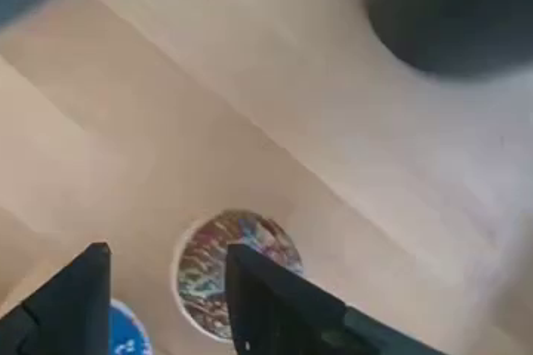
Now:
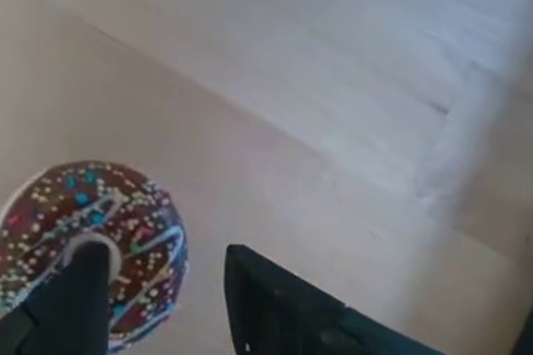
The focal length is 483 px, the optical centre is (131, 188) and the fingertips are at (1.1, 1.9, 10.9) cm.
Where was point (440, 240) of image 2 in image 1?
[481, 328]
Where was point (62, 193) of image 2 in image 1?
[235, 225]
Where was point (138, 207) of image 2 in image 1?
[279, 245]
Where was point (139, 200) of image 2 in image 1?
[281, 241]
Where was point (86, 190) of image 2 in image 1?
[250, 226]
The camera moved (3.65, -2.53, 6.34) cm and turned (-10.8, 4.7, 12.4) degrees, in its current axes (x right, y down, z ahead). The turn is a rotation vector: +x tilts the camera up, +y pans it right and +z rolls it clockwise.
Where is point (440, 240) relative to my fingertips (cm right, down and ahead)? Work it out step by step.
In image 1: (481, 328)
Lens distortion: small
Without the rotation = (481, 328) rotated by (10.8, -4.7, -12.4) degrees = (428, 162)
Parallax in y = 162 - 240 = -78 px
Pixels from centre = 162 - 188 = -26 px
Depth = (focal length · move down - pixels from centre · move ahead) / parallax = (483 · (-2.53) - (-26) · 6.34) / (-78) = (-1221.99 - (-164.84)) / (-78) = -1057.15 / (-78) = 13.6 cm
Right of the camera = (x - centre x) · depth / focal length = (440 - 131) · 13.6 / 483 = 8.7 cm
Down from the camera = (y - centre y) · depth / focal length = (240 - 188) · 13.6 / 483 = 1.5 cm
Offset = (right, down, depth) - fingertips = (8.7, 1.5, 13.6) - (1.1, 1.9, 10.9) = (7.6, -0.4, 2.7) cm
Is that point where the fingertips would close? no
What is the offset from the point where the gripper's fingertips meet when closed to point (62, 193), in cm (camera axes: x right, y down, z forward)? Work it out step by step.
In image 1: (235, 225)
Lens distortion: small
Without the rotation = (235, 225) rotated by (10.8, -4.7, -12.4) degrees = (191, 116)
Parallax in x = 191 - 62 = 129 px
Pixels from centre = 191 - 131 = 60 px
Depth = (focal length · move right - pixels from centre · move ahead) / parallax = (483 · 3.65 - 60 · 6.34) / 129 = (1762.95 - 380.4) / 129 = 1382.55 / 129 = 10.7 cm
Right of the camera = (x - centre x) · depth / focal length = (62 - 131) · 10.7 / 483 = -1.5 cm
Down from the camera = (y - centre y) · depth / focal length = (193 - 188) · 10.7 / 483 = 0.1 cm
Offset = (right, down, depth) - fingertips = (-1.5, 0.1, 10.7) - (1.1, 1.9, 10.9) = (-2.6, -1.8, -0.2) cm
Is that point where the fingertips would close? maybe
